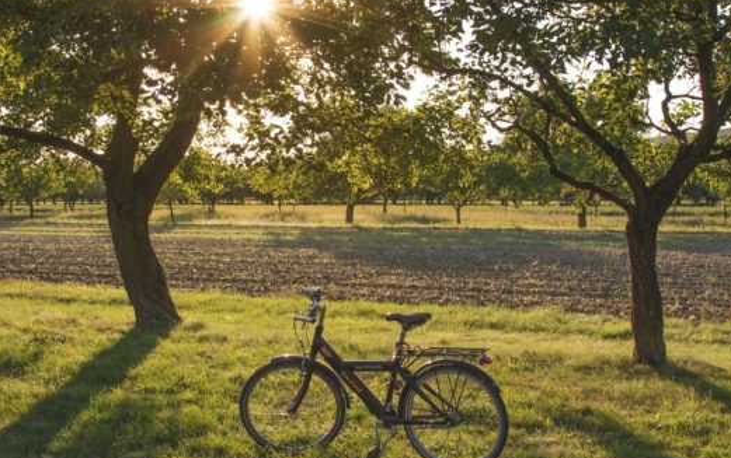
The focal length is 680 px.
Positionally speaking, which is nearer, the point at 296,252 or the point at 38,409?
the point at 38,409

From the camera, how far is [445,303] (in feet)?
68.0

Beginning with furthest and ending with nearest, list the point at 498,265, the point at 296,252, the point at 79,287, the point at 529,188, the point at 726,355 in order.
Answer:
the point at 529,188 → the point at 296,252 → the point at 498,265 → the point at 79,287 → the point at 726,355

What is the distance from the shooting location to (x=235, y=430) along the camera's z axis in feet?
24.4

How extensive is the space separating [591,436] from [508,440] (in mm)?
911

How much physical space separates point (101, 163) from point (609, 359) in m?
10.4

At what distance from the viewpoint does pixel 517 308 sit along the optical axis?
19.7m

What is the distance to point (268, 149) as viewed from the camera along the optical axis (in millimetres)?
10462

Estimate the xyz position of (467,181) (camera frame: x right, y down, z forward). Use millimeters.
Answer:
(2311, -1082, 15333)

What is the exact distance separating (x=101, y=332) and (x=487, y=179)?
46.6m

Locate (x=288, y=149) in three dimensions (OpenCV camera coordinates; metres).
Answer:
(-1.16, -1.20, 10.14)

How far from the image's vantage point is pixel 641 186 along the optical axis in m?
10.7

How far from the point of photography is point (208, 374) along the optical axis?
9.96 m

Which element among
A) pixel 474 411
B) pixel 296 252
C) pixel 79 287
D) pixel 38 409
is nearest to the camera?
pixel 474 411

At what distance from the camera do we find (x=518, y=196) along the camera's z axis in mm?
74318

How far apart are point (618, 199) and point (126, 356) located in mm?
8326

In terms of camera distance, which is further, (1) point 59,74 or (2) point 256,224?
(2) point 256,224

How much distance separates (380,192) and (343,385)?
792 cm

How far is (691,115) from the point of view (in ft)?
41.0

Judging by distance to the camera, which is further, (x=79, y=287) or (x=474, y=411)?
(x=79, y=287)

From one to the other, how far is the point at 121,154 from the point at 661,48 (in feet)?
35.2

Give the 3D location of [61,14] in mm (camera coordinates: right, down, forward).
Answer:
(-3742, -2638, 8227)

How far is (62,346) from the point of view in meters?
12.0
